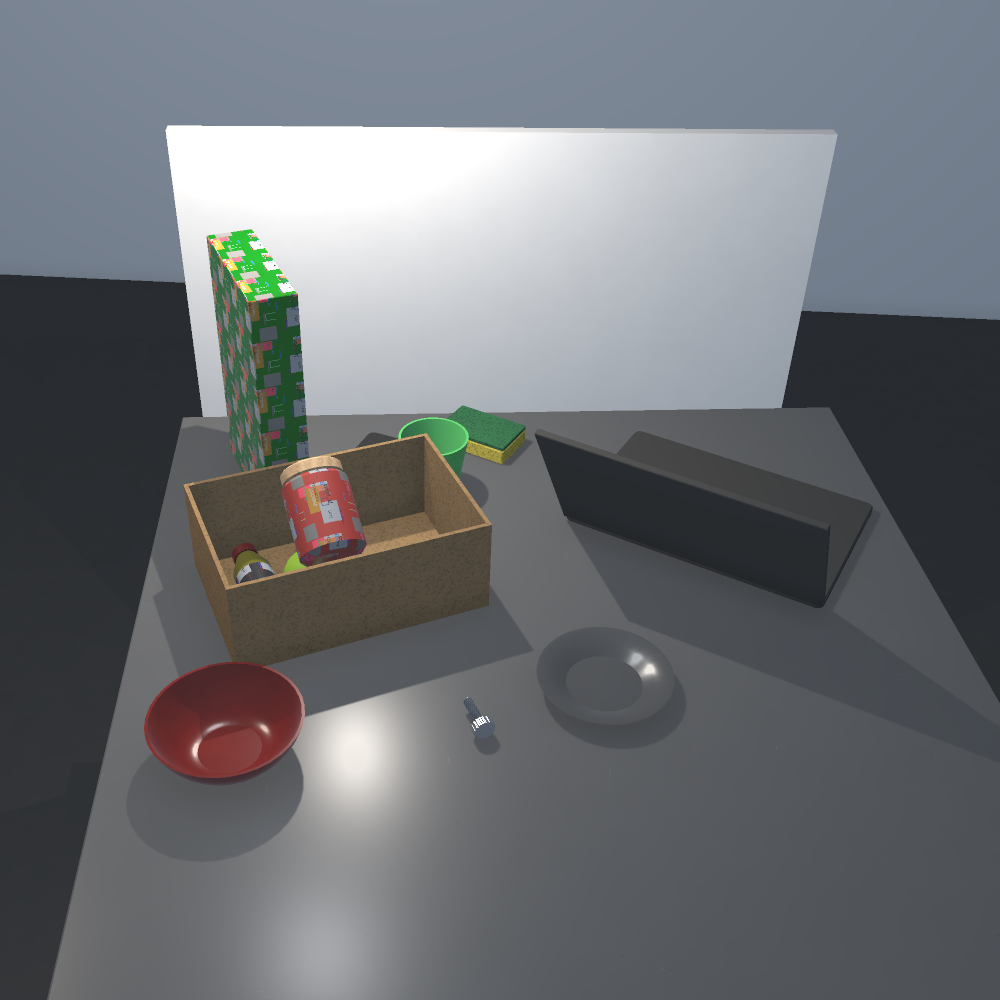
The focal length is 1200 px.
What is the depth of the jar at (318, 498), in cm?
133.8
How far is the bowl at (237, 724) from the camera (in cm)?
117.0
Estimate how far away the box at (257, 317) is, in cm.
146.4
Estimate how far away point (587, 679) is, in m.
1.314
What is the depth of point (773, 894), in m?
1.104
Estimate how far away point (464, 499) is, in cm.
139.5
